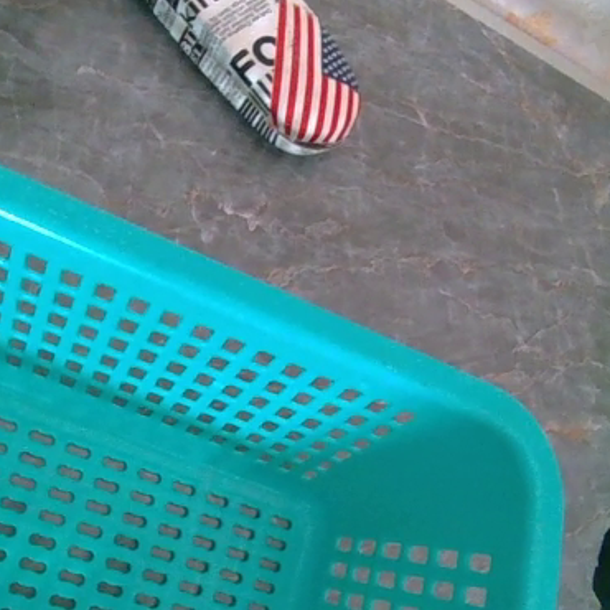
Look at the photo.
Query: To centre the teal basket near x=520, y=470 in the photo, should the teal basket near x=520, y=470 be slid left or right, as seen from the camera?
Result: left
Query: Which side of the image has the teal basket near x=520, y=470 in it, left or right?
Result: right
